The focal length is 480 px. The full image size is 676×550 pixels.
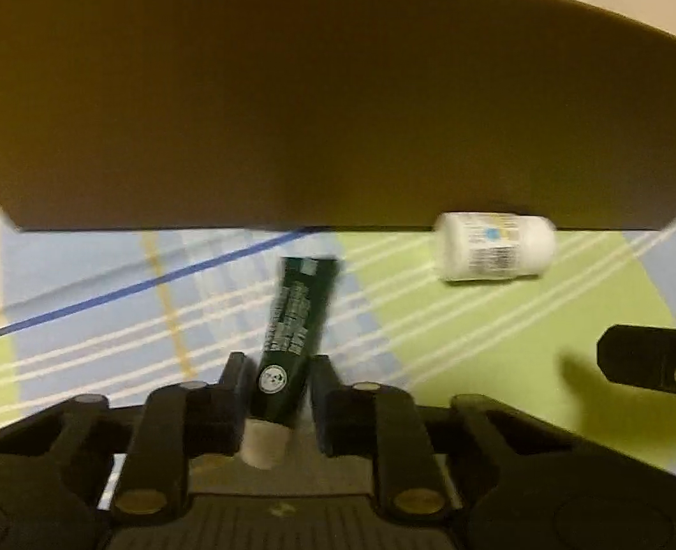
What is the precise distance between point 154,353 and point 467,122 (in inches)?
5.36

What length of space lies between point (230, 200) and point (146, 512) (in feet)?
0.429

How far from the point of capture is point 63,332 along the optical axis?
16.4 centimetres

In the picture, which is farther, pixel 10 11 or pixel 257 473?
pixel 257 473

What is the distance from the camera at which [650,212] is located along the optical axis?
20.5 cm

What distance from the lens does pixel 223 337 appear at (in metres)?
0.174

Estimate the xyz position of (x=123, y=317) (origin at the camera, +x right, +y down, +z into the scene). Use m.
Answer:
(-0.082, 0.017, 0.170)

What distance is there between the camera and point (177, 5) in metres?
0.093

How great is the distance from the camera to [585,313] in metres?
0.198

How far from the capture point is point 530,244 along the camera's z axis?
18.4 centimetres

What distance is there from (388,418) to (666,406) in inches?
7.07

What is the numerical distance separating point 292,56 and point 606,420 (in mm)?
186

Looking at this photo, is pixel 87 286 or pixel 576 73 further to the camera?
pixel 87 286

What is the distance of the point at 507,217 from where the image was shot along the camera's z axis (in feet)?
0.614

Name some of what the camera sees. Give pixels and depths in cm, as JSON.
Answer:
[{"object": "dark green tube", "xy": [295, 315], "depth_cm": 16.4}, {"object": "brown box", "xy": [286, 111], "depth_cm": 13.1}, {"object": "white pill bottle", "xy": [496, 248], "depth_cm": 18.1}]

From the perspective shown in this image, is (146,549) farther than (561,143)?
No

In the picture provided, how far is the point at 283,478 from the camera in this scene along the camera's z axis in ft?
0.496

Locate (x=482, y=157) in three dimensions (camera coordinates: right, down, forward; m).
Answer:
(0.051, -0.040, 0.158)
